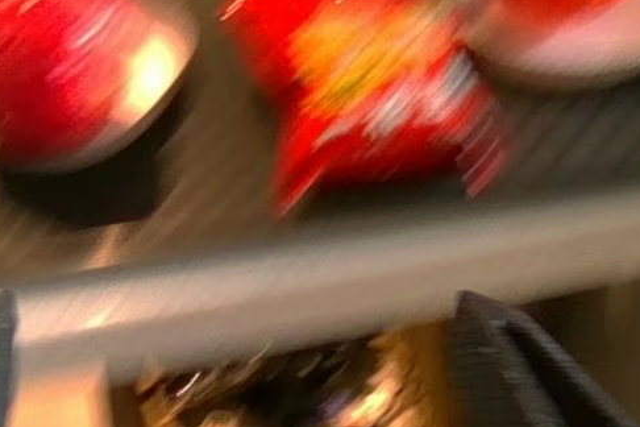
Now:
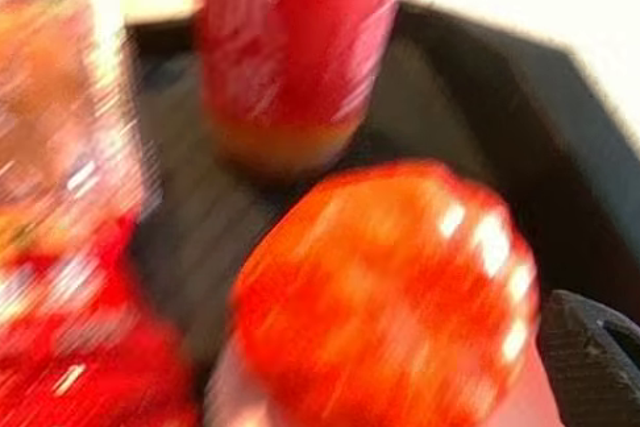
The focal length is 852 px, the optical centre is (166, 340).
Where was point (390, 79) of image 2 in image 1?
out of view
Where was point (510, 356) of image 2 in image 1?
out of view
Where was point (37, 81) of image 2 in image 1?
out of view
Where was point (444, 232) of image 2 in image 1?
out of view
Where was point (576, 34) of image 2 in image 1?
out of view
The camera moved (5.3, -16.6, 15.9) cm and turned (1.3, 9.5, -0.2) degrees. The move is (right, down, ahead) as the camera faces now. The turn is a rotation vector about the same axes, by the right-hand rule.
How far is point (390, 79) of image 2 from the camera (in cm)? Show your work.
In image 1: out of view, so can't triangulate
Depth ≈ 36.3 cm
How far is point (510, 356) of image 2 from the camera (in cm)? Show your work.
In image 1: out of view, so can't triangulate
Depth ≈ 22.4 cm
